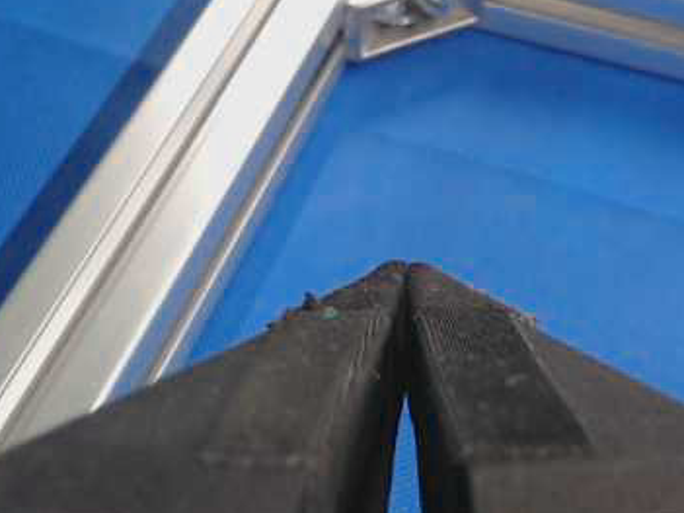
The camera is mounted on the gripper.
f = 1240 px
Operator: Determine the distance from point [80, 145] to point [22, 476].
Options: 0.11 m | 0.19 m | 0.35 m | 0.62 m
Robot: 0.19 m
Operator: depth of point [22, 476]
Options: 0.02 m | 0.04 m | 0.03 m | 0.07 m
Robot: 0.07 m
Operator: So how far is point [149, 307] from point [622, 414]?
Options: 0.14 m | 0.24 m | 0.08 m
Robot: 0.14 m
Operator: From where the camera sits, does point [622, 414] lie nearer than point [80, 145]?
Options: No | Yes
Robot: Yes
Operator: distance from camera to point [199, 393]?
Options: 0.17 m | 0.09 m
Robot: 0.09 m
